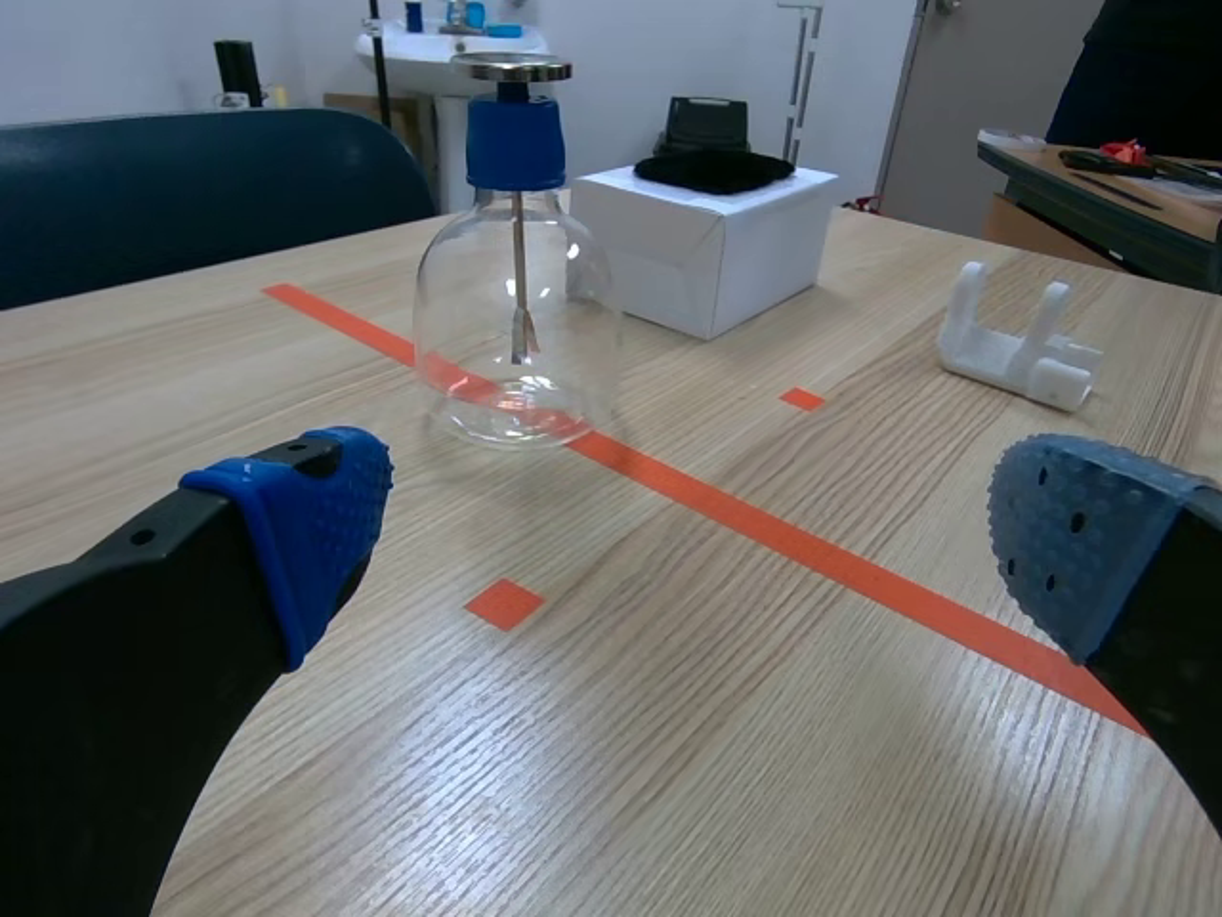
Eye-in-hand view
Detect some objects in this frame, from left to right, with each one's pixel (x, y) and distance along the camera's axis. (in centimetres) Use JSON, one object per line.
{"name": "dark blue chair", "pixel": [88, 205], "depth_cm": 53.0}
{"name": "white sink", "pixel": [415, 62], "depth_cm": 205.3}
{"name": "clear glass bottle", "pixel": [516, 325], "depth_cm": 29.7}
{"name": "wooden desk", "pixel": [552, 684], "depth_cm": 22.7}
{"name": "black plastic device", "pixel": [694, 125], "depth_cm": 254.7}
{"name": "white box", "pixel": [699, 264], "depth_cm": 43.6}
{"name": "black cloth", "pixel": [713, 172], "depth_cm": 46.9}
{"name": "white plastic bracket", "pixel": [1043, 365], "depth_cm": 40.5}
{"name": "wooden desk", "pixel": [1158, 235], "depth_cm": 86.4}

